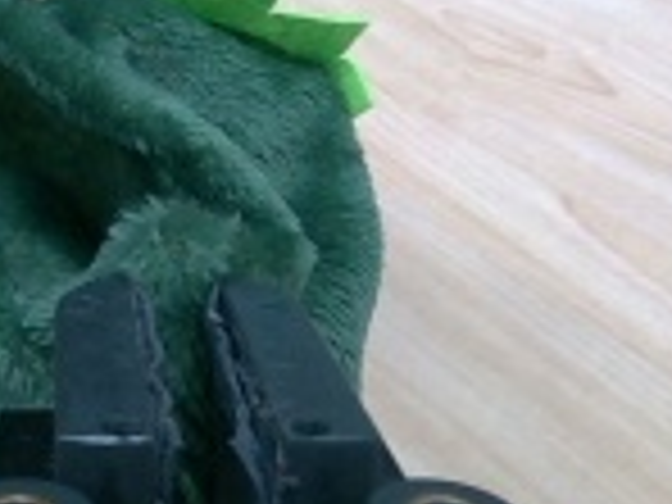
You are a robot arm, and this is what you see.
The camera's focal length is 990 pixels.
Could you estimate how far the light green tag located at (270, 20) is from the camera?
158 millimeters
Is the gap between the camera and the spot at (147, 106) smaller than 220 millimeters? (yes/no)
yes
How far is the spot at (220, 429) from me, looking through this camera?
88 millimeters
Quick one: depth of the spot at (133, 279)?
98 millimeters
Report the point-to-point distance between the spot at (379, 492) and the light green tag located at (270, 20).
101 millimeters
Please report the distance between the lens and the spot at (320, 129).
156 millimeters
